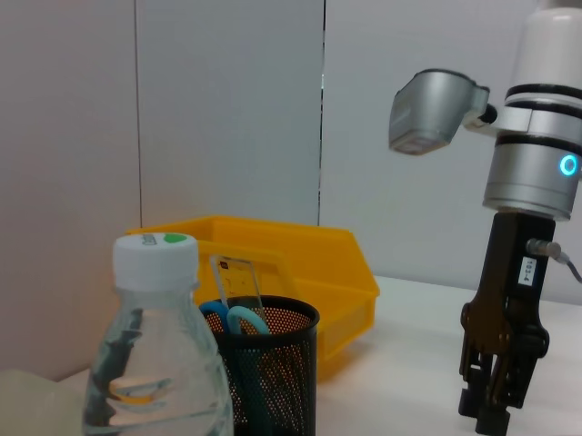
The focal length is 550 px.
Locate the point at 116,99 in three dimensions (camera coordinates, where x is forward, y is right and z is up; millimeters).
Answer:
(528, -159, 115)

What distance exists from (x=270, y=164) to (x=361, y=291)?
276mm

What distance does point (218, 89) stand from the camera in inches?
26.05

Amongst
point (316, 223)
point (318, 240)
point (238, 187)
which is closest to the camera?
point (318, 240)

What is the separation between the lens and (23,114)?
1.461 feet

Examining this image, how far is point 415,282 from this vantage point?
841mm

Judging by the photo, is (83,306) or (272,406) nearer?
(272,406)

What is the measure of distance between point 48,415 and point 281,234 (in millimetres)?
315

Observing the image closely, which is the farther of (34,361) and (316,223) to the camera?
(316,223)

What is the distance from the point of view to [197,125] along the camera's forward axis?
634 millimetres

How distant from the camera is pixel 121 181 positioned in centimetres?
54.0

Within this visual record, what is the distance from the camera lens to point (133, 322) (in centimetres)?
20.6

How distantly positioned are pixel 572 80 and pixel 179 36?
1.288 feet

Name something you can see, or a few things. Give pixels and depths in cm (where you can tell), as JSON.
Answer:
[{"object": "bottle", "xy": [155, 363], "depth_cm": 20.1}, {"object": "pen holder", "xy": [273, 372], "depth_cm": 32.8}, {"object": "clear ruler", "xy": [239, 281]}]

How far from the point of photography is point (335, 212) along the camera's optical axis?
0.913 meters

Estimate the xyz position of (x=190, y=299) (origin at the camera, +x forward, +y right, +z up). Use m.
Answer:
(0.215, -0.037, -0.031)

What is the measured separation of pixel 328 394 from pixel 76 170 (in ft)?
0.967

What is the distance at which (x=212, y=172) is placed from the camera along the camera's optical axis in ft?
2.176
